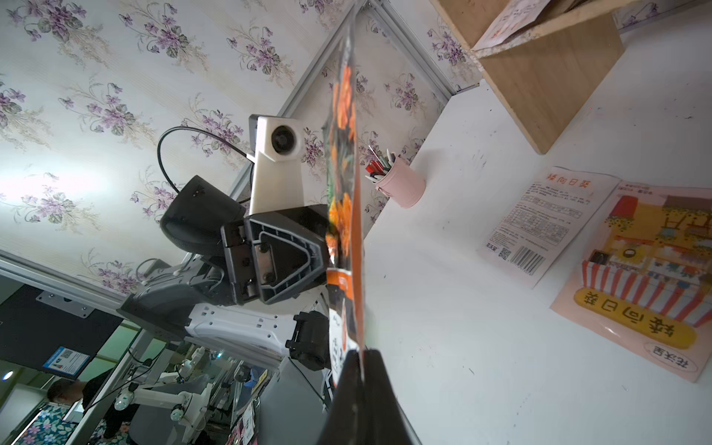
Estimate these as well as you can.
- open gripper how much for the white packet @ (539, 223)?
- 10.3 centimeters
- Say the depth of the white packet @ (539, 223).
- 37.4 centimeters
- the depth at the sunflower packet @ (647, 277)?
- 25.5 centimeters
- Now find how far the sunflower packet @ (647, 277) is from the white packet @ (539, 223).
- 13.1 centimeters
